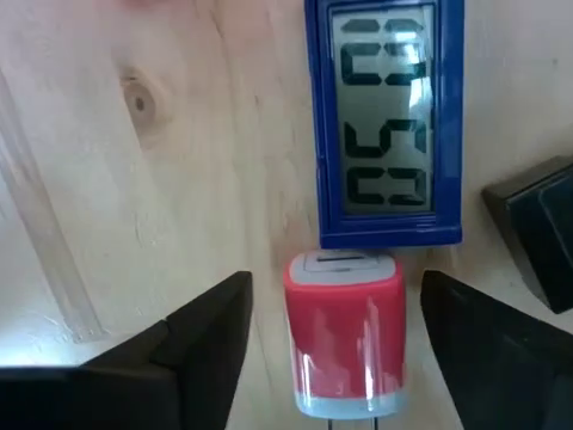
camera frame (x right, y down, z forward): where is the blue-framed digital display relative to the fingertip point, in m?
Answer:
(0.009, -0.042, -0.020)
